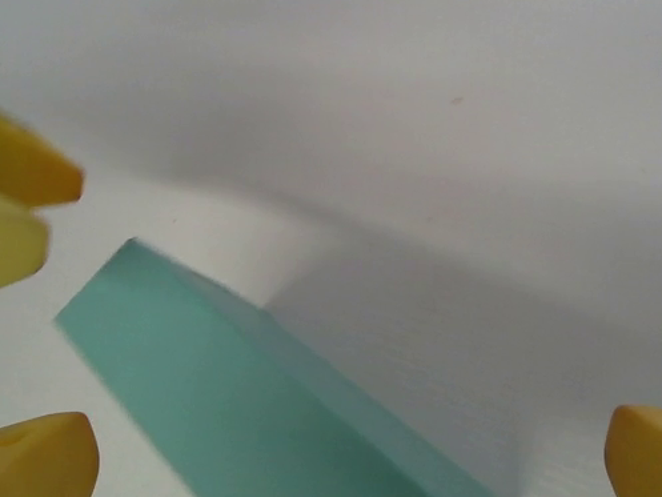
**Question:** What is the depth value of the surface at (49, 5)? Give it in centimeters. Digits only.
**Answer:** 50.6

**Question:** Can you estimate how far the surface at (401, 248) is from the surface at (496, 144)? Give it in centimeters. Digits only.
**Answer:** 7.1

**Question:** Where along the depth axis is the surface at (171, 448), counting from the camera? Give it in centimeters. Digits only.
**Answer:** 15.4

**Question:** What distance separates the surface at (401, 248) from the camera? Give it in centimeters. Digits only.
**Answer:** 25.8

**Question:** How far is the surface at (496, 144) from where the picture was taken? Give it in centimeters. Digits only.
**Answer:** 25.9

